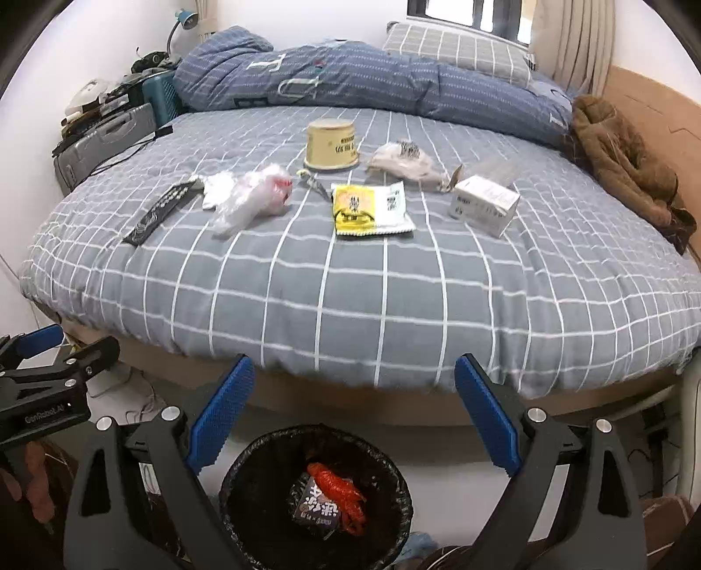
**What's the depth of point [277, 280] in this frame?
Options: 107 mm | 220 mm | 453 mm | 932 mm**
220 mm

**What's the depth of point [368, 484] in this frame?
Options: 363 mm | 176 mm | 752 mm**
363 mm

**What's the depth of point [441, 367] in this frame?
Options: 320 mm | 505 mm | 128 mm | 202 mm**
202 mm

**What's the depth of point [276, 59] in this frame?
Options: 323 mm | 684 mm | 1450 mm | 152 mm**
684 mm

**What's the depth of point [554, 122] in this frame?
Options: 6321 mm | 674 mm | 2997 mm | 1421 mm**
674 mm

